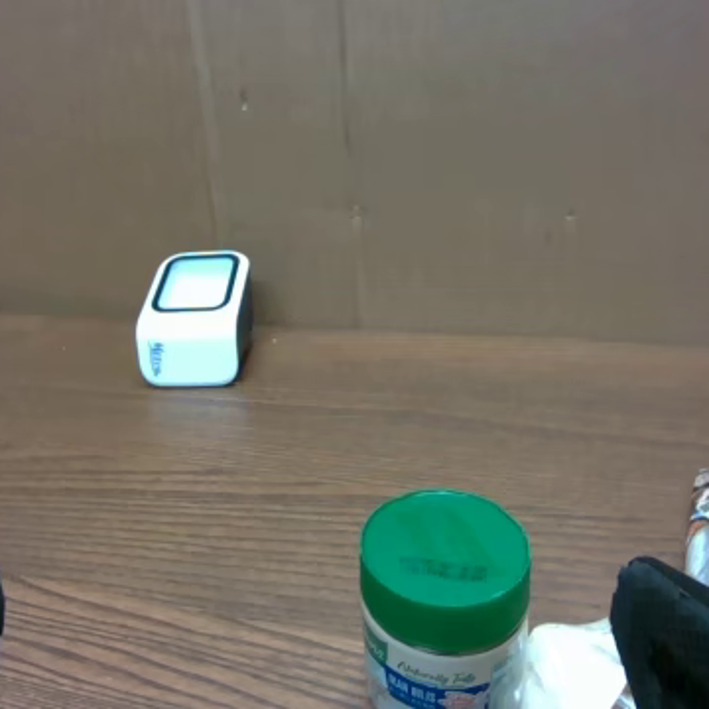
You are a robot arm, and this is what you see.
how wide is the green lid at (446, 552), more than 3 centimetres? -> Yes
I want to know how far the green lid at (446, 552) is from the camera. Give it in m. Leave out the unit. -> 0.240
